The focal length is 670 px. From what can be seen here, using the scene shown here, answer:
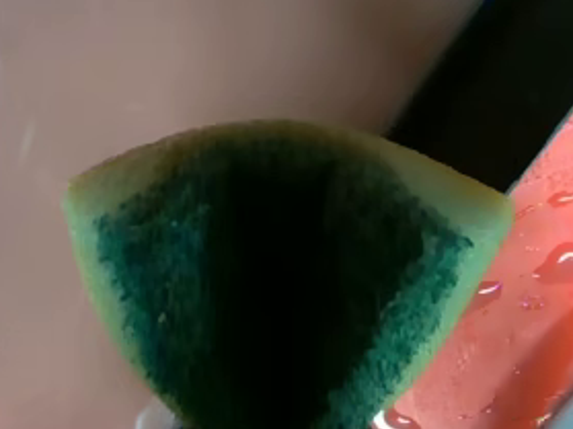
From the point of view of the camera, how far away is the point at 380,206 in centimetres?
7.7

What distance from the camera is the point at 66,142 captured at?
148 millimetres

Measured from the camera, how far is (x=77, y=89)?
0.14 metres

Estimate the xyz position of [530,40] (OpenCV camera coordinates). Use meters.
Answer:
(0.051, -0.037, 0.138)

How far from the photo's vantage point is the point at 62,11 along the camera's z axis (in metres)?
0.13

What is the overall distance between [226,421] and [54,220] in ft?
0.33

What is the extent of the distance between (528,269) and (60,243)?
0.13 m

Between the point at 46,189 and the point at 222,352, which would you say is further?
the point at 46,189

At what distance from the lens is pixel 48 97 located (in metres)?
0.14

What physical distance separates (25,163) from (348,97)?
7.5cm

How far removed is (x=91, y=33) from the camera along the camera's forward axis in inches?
5.41

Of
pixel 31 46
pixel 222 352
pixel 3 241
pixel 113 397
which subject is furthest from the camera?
pixel 113 397

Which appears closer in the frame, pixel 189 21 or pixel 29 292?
pixel 189 21

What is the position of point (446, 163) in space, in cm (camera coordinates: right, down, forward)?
(3.5, -1.1, 14.7)

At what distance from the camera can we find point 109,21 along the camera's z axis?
5.39 inches

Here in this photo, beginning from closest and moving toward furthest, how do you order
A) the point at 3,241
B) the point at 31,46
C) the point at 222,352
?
the point at 222,352
the point at 31,46
the point at 3,241

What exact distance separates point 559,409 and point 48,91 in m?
0.20

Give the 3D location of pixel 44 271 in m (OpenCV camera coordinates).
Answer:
(-0.059, 0.014, 0.163)

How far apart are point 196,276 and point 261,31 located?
85mm

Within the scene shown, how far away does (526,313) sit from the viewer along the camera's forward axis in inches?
8.24

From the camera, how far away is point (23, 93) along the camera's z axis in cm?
14.0

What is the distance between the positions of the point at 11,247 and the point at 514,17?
0.13 m

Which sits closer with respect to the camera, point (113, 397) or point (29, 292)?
point (29, 292)
